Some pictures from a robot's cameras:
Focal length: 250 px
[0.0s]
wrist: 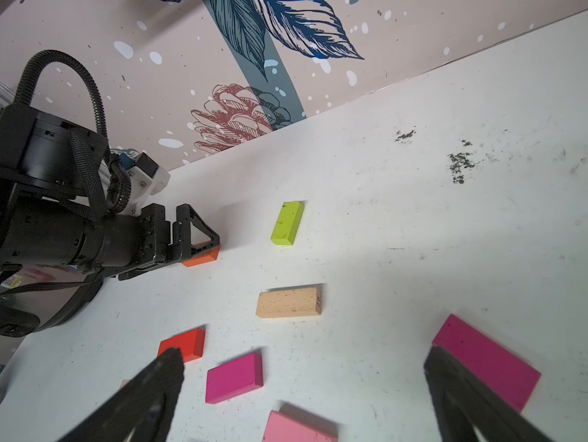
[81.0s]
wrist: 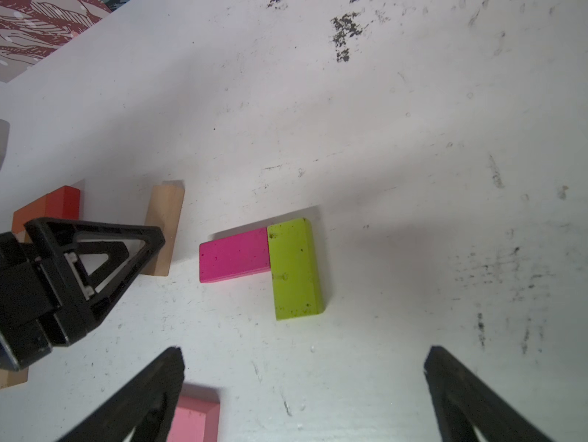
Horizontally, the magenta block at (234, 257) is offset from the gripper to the left.
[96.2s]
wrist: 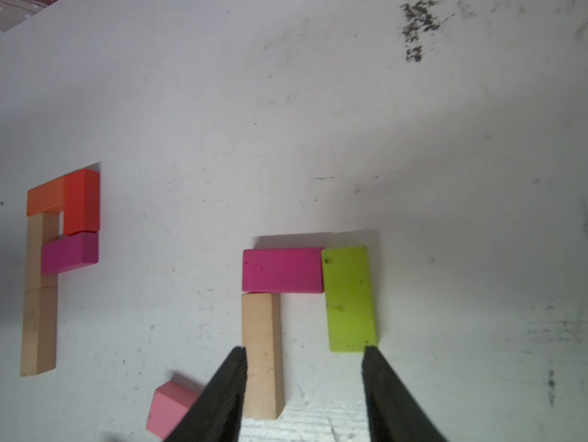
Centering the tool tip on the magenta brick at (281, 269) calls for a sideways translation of 0.017 meters to the left.
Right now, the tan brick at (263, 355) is 0.087 meters from the gripper tips.
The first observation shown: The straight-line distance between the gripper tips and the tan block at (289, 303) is 0.184 meters.
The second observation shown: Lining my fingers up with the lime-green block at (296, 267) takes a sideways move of 0.007 meters to the left.
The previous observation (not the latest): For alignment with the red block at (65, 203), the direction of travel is left.
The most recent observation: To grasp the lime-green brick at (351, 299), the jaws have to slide right.
